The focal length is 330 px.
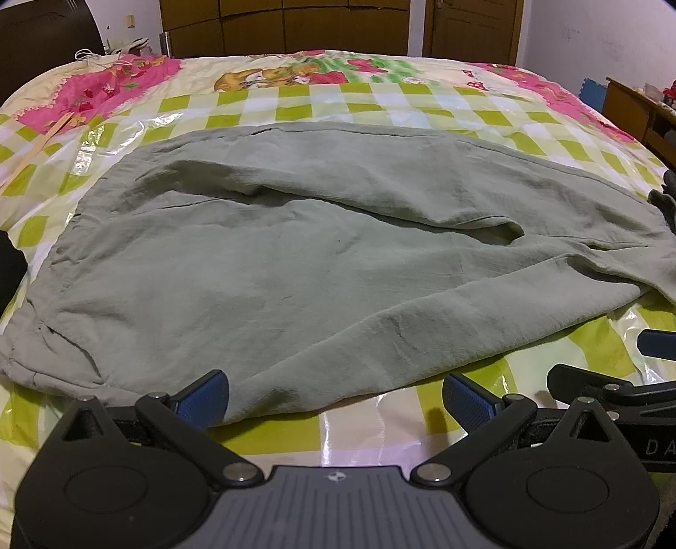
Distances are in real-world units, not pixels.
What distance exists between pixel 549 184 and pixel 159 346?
40.1cm

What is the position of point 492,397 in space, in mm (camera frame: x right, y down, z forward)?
(54, 42, 100)

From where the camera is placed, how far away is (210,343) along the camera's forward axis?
0.540 feet

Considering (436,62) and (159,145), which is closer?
(159,145)

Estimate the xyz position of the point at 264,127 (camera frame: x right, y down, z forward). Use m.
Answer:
(-0.088, -0.182, 0.371)

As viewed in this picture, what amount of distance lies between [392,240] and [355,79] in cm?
51.4

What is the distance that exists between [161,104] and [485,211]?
0.570 metres

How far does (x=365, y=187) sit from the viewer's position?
0.260m

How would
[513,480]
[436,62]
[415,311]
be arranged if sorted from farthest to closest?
[436,62] → [415,311] → [513,480]

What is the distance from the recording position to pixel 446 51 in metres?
2.245

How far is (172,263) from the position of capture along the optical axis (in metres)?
0.217

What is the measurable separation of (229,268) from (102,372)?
107 mm

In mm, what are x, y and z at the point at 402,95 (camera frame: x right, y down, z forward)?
(113, -320, 520)

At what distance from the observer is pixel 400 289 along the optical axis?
207mm

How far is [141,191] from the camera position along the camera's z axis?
276 mm

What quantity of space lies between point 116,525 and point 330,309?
15.9cm

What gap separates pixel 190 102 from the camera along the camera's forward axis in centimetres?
50.2

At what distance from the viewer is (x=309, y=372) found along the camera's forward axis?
15.2 cm

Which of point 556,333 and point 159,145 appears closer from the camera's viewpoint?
point 556,333

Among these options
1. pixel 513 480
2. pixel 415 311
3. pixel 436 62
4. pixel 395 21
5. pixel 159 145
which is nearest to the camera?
pixel 513 480

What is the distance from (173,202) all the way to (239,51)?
7.153 ft

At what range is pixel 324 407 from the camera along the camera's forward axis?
158mm
